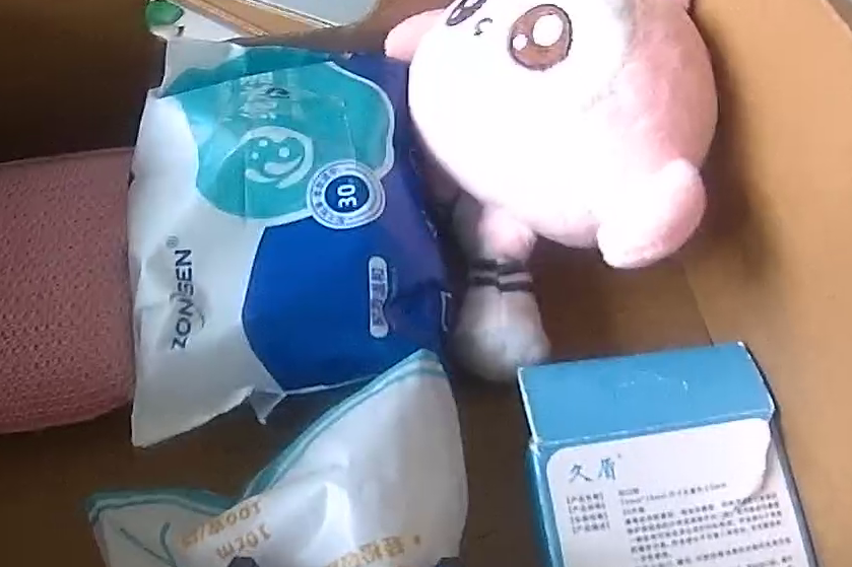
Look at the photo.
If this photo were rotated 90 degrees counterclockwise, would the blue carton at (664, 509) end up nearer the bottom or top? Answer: Top
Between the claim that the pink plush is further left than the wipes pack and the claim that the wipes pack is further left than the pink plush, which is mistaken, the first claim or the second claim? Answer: The first claim
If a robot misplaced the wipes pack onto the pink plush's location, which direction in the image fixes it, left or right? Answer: Left
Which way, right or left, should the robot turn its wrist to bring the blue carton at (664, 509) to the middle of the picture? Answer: Right
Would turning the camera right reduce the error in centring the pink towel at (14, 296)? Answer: No
